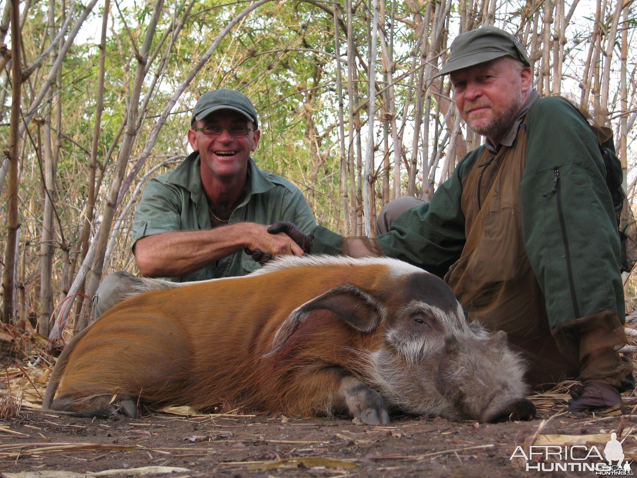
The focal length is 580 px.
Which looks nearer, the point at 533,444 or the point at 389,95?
the point at 533,444

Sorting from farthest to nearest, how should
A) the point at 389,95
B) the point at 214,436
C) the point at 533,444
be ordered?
1. the point at 389,95
2. the point at 214,436
3. the point at 533,444

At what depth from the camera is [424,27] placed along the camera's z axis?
479 cm

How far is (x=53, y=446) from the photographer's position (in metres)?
2.10

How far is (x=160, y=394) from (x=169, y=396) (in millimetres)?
49

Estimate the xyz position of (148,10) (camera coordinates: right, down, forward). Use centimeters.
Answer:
(-159, -213, 545)

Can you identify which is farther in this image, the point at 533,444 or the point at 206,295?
the point at 206,295

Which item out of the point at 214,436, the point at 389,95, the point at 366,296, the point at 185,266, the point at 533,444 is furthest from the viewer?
the point at 389,95

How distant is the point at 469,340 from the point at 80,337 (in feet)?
7.12

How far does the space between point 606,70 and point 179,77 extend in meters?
5.12

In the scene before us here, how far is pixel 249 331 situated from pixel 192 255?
97 centimetres

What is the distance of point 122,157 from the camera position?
3.99 metres

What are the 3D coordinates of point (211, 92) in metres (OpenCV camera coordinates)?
(-0.81, -1.11, 4.42)

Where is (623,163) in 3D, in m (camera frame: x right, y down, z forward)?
(2.51, -0.62, 4.79)

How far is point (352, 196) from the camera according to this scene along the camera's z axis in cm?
509

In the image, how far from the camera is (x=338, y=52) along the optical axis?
4.89 metres

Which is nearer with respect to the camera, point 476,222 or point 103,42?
point 476,222

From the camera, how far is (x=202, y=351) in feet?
10.1

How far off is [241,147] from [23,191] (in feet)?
11.5

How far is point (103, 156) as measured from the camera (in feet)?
27.0

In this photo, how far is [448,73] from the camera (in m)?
3.44

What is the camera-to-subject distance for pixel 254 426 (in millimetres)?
2555

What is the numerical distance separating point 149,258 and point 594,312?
8.87 ft
